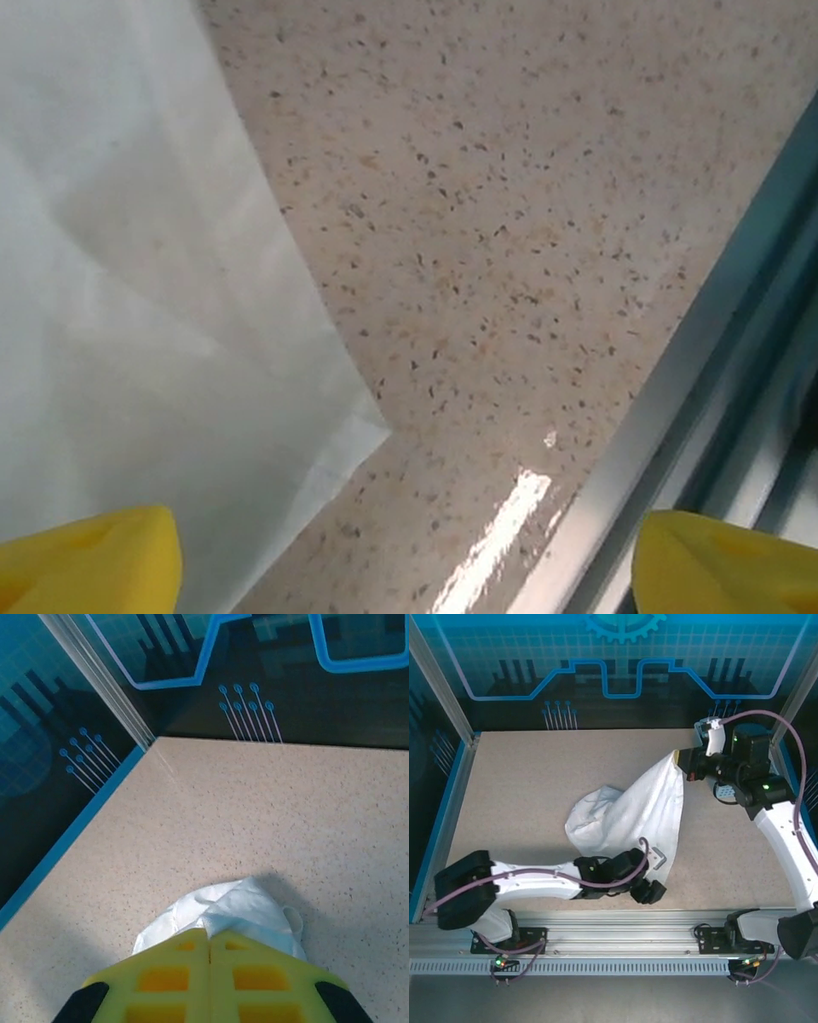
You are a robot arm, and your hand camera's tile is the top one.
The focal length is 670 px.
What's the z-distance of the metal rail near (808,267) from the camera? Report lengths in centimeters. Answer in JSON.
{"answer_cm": 23.7}
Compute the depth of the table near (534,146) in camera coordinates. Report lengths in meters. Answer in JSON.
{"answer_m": 0.219}
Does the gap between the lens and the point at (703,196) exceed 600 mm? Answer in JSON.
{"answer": false}
